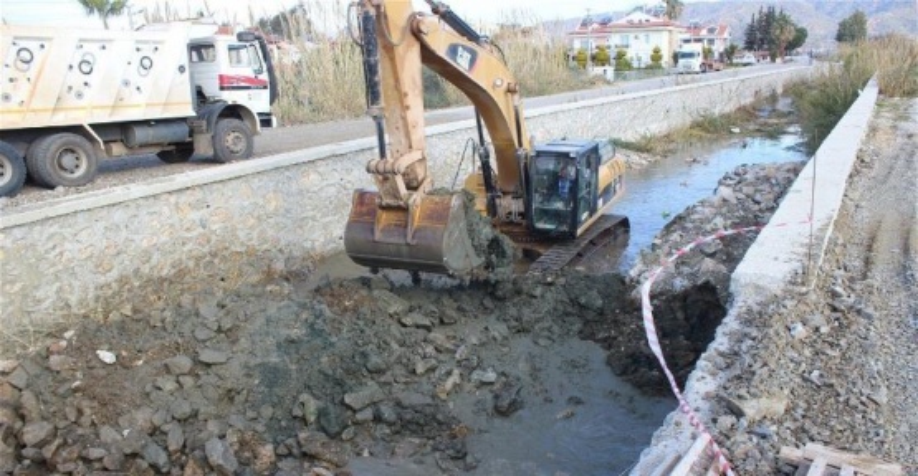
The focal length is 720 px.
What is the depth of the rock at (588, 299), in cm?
825.4
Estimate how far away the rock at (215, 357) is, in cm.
676.6
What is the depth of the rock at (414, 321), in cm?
762.5
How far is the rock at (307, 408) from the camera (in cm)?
636.3
